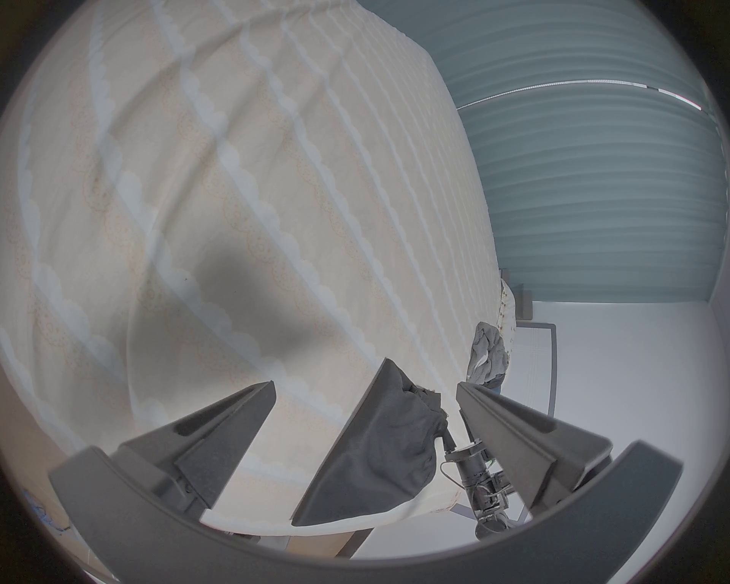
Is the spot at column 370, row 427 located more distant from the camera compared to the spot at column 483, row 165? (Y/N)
N
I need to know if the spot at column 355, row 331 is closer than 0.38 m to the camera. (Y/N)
Y
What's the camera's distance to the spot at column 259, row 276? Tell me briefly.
Depth: 0.134 m.
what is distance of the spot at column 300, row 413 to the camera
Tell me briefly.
Somewhere near 0.155 m.
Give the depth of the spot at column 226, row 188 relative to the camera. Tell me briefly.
Its depth is about 0.111 m.
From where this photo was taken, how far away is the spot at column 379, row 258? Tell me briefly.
0.234 m or so.
